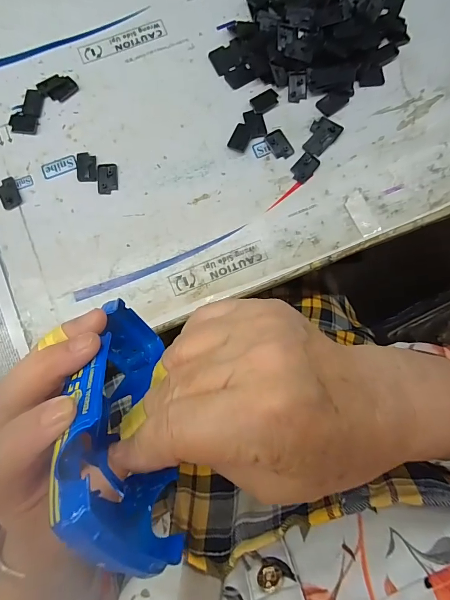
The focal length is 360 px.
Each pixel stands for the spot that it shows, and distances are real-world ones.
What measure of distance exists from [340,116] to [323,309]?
210 millimetres

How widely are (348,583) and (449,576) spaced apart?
0.135 feet

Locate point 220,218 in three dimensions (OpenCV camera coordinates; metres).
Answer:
(-0.005, -0.077, 0.334)

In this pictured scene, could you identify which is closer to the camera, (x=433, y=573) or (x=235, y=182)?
(x=433, y=573)

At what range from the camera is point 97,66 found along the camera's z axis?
0.339 m

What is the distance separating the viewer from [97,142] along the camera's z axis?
0.331 m

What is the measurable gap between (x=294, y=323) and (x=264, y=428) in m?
0.048

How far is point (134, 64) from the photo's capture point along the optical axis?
0.342 meters

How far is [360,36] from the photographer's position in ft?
1.105

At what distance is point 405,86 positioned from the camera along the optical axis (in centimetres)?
35.4

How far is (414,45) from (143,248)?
0.334 m

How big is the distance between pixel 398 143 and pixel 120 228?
27.8cm

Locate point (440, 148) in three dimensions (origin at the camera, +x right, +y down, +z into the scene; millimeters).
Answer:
(206, -147, 353)

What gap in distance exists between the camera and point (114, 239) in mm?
325

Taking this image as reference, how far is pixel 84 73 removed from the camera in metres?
0.337

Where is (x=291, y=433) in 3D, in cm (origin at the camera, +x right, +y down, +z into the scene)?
(2.2, 4.4, 12.8)

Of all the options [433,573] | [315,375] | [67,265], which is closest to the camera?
[315,375]

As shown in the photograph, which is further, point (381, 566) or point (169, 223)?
point (169, 223)

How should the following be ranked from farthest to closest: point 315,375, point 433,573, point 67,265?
point 67,265, point 433,573, point 315,375

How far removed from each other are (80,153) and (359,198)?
0.879 feet

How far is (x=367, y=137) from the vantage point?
348 millimetres

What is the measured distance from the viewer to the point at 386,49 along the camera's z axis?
35.3 centimetres
